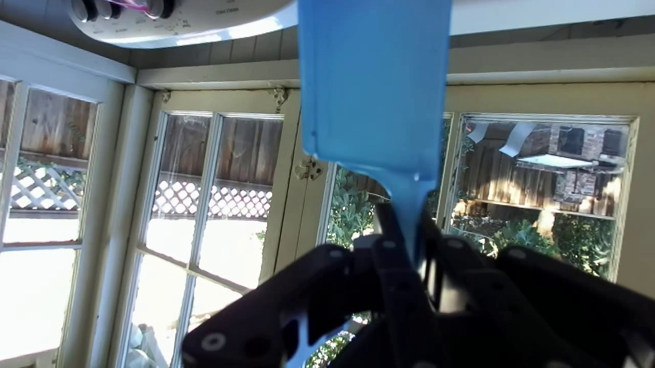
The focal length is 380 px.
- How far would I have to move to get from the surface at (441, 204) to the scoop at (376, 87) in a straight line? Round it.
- 55 cm
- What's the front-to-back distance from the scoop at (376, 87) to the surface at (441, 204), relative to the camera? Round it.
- 51 cm
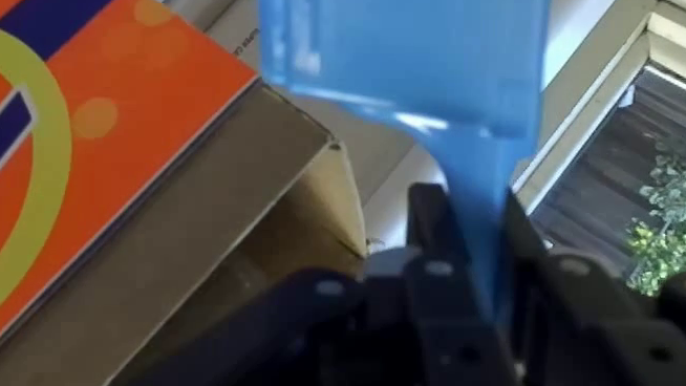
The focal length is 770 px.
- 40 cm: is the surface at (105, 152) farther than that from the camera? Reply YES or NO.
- NO
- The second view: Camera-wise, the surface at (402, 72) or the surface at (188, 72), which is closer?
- The surface at (402, 72)
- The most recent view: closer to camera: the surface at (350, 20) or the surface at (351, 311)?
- The surface at (351, 311)
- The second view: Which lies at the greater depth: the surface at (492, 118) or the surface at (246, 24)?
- The surface at (246, 24)
